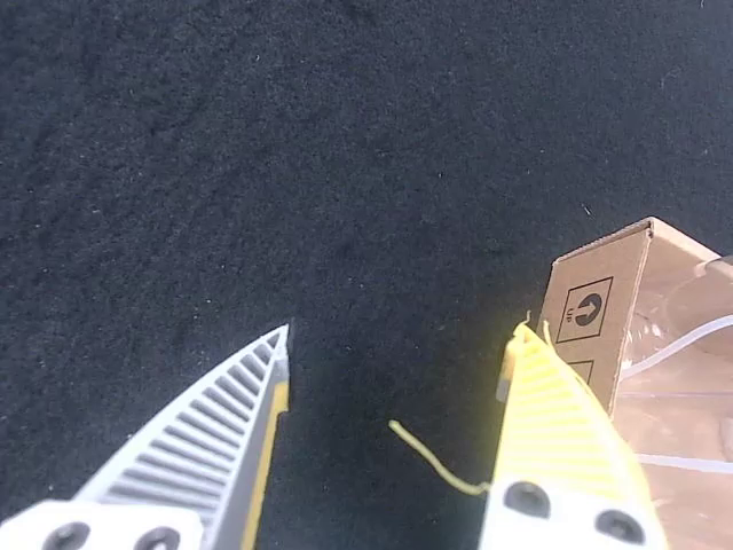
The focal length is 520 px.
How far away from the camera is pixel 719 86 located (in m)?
0.282

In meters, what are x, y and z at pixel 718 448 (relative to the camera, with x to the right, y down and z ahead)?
(0.145, 0.072, 0.206)

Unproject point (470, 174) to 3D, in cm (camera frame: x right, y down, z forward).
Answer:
(4.9, -3.9, 21.7)

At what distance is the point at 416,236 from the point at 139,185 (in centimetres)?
10.1

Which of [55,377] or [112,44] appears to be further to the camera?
[112,44]

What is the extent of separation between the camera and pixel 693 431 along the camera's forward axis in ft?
0.668

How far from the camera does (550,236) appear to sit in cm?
22.1

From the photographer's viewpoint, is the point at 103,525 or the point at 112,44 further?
the point at 112,44

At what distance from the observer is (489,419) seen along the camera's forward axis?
19.1cm

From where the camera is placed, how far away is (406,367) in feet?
0.614

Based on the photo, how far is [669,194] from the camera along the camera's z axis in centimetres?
24.8

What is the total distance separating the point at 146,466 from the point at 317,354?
0.095 m

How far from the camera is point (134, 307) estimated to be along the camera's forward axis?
16.6 centimetres

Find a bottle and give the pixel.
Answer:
(686, 340)

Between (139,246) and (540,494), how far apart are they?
14.1cm

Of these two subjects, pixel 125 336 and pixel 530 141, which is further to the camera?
pixel 530 141

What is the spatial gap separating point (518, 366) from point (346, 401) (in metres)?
0.073

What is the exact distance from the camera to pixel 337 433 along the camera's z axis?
0.174 m
